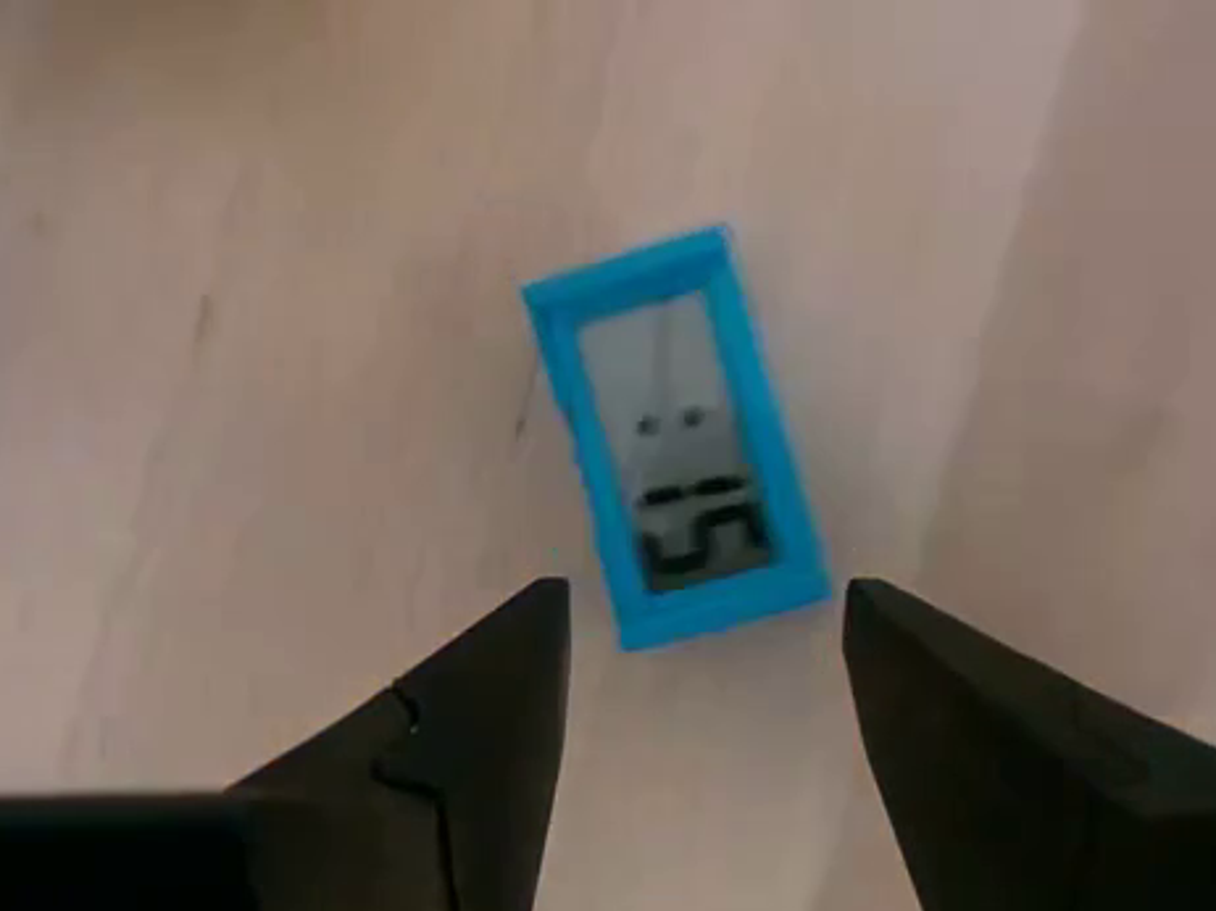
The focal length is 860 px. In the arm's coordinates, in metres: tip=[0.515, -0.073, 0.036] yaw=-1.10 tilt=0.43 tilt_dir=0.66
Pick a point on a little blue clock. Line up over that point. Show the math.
Little blue clock: at (675, 475)
Going straight down, the gripper lands at: (721, 596)
Offset right in the image ≈ -0.007 m
Offset up in the image ≈ 0.019 m
Image right, in the arm's axes = (cos(yaw), sin(yaw)) = (cos(-1.10), sin(-1.10)) = (0.454, -0.891)
Image up, in the arm's axes = (-sin(yaw), cos(yaw)) = (0.891, 0.454)
Move = offset right × image right + offset up × image up = -0.007 × (0.454, -0.891) + 0.019 × (0.891, 0.454) = (0.014, 0.015) m
New position = tip + move = (0.515, -0.073) + (0.014, 0.015) = (0.529, -0.058) m
Length of the move = √(0.014² + 0.015²) = 0.021 m
Lined up to begin with (within 0.02 m)? 0.021 ≥ 0.02, so no
